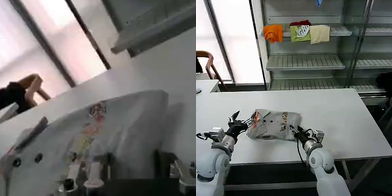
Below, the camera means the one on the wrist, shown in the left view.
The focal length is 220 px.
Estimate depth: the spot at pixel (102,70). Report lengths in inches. 73.7 inches
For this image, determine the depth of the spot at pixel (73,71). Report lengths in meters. 1.982 meters
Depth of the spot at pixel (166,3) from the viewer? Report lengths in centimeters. 125.2 centimeters
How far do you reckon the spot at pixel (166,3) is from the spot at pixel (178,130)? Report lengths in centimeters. 120.0 centimeters
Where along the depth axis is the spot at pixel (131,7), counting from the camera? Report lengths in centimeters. 133.3 centimeters
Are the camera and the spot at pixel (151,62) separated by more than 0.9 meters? No
